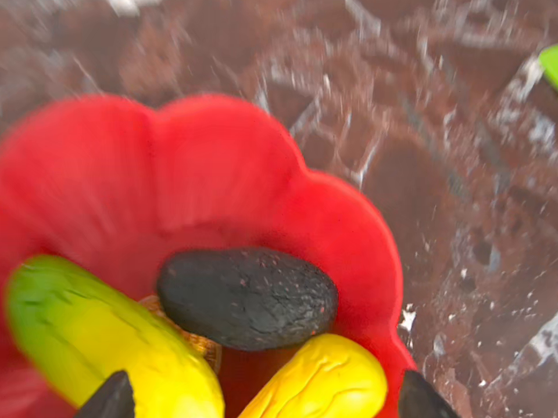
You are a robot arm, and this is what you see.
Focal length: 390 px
Input: Find the distance between point [546, 215] and the camera. I need it in metres. A rough figure will do. Format: JSON
Output: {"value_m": 0.30}
Input: What's the distance to point [7, 105] from the camera position? I need it in metres. A rough figure will do. Format: JSON
Output: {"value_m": 0.25}
Input: how far is it point [490, 415] to point [264, 85]
I need it in metres. A rough figure will do. Format: JSON
Output: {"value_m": 0.25}
Input: Tell me: point [152, 162] or point [467, 287], which is nearer the camera? Format: JSON
Output: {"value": "point [152, 162]"}
Input: How far does point [546, 215] sit from point [152, 162]? I need it in metres. A rough figure will do. Format: JSON
Output: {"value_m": 0.28}
Input: From the camera, how far is point [10, 36]? I need it in metres. A rough figure will do. Format: JSON
Output: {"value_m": 0.26}
Input: More than 0.5 m between the camera and point [264, 85]? Format: JSON
Output: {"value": false}
Input: how far is it point [467, 287] to point [7, 105]
I need it in metres. A rough figure will do. Format: JSON
Output: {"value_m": 0.32}
